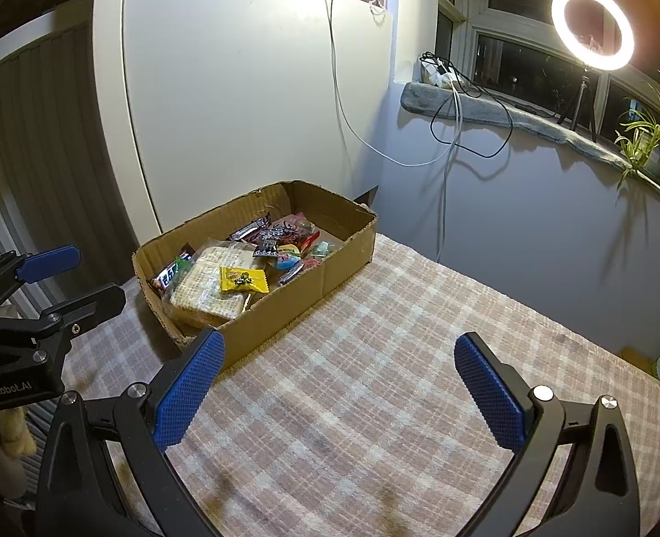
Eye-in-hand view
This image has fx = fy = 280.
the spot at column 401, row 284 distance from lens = 330 mm
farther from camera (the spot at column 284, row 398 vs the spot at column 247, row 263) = the spot at column 247, row 263
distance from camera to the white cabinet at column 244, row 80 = 335 mm
